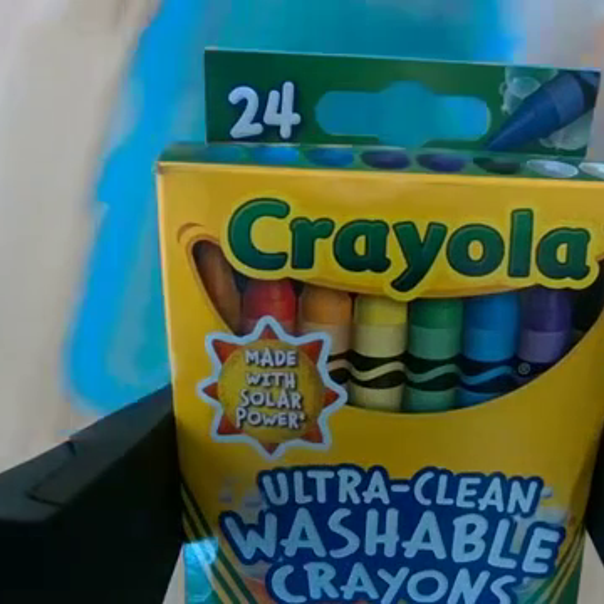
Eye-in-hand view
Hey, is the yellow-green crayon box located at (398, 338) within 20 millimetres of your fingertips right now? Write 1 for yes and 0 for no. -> 0
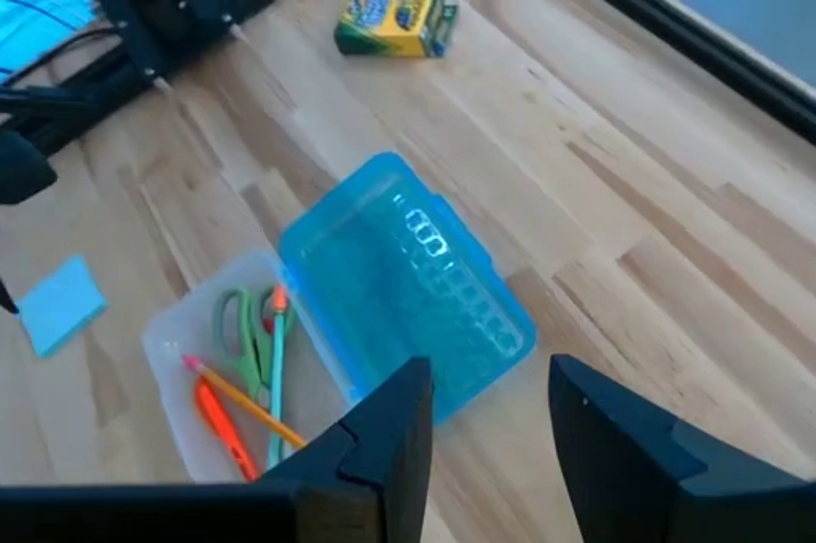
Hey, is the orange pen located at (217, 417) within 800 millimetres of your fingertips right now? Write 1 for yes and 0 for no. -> 1
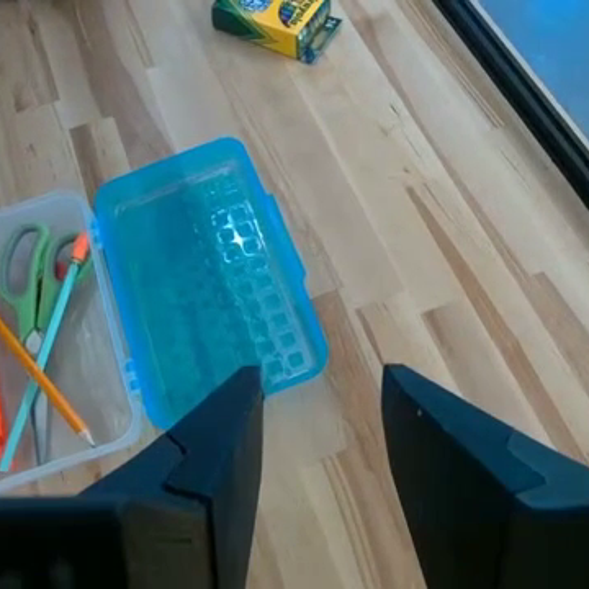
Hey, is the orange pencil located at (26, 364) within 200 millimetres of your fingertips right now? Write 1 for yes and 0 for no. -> 0
